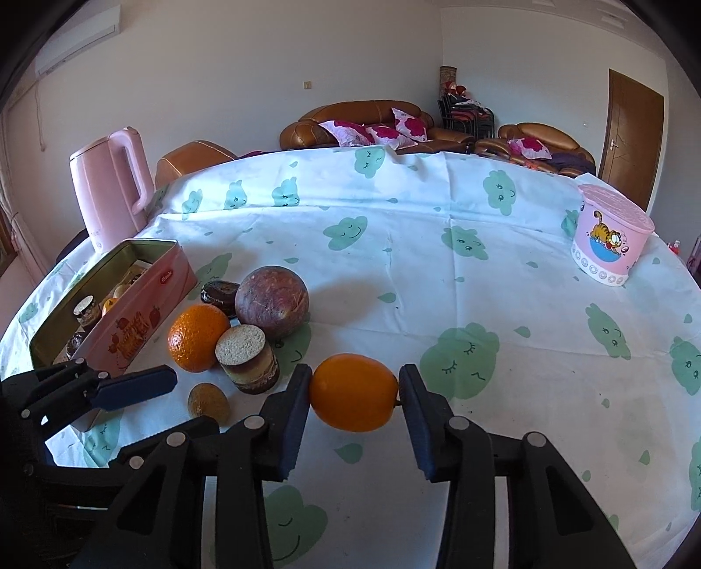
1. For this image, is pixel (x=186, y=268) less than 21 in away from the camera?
yes
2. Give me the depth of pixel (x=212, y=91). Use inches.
58.6 in
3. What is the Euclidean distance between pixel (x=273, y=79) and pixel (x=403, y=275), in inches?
104.3 in
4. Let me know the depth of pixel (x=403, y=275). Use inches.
8.7 in
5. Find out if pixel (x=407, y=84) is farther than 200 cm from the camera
yes
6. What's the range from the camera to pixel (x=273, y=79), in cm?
175.5 cm
